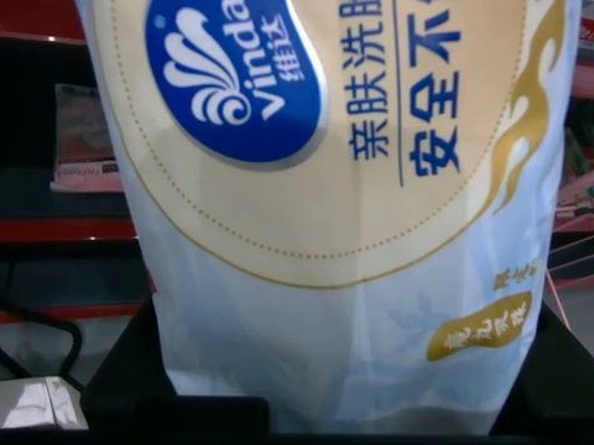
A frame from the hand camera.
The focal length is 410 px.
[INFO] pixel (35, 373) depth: 96.9 cm
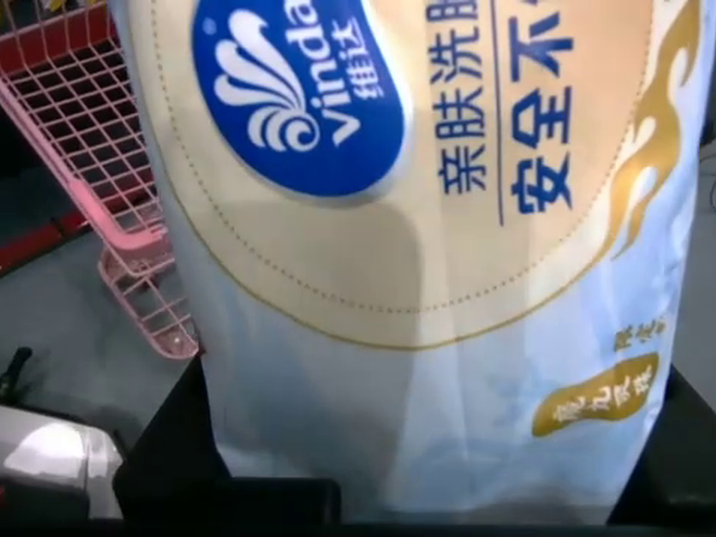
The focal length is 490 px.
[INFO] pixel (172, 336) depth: 106.2 cm
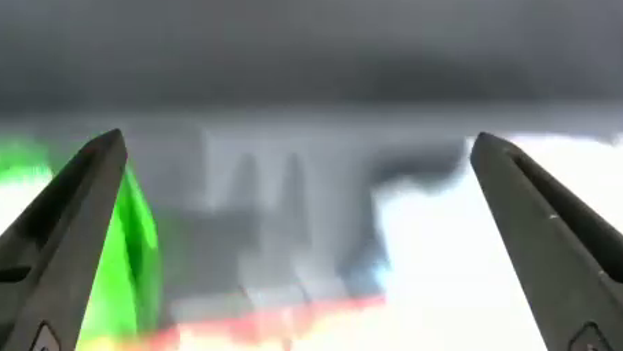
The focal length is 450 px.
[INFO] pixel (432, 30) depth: 41.1 cm
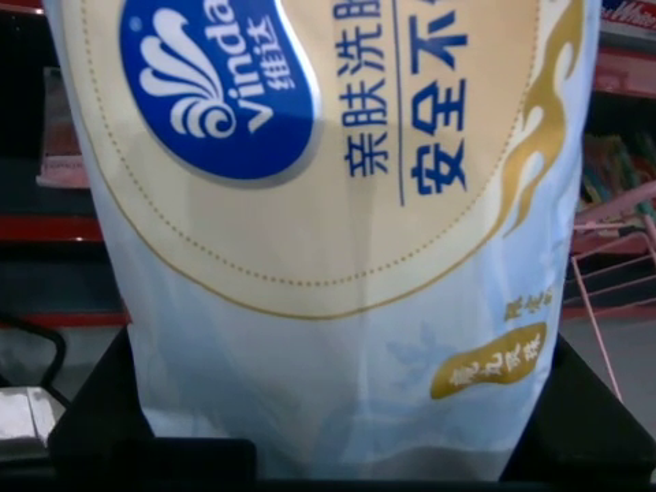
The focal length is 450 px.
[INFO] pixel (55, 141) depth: 62.1 cm
